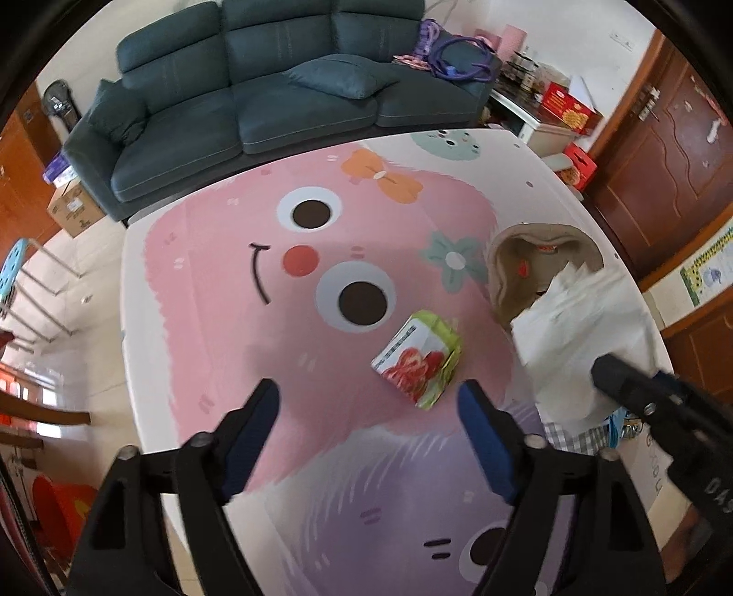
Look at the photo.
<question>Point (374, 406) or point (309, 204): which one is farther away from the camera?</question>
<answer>point (309, 204)</answer>
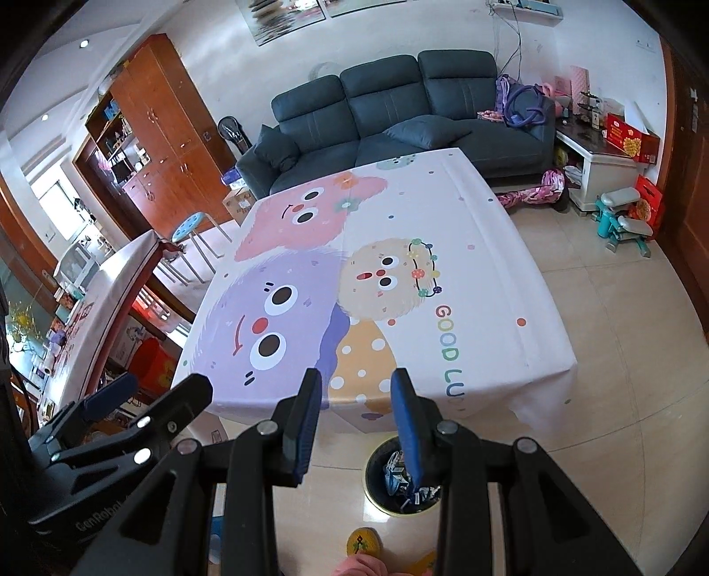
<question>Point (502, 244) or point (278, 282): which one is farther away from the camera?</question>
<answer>point (278, 282)</answer>
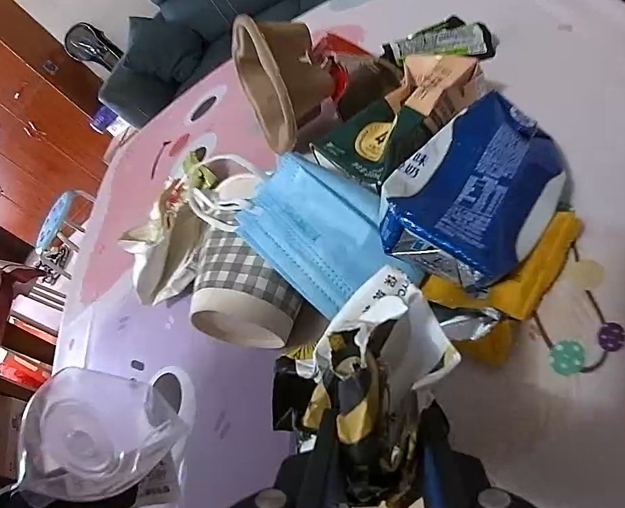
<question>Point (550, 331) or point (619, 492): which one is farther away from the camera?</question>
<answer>point (550, 331)</answer>
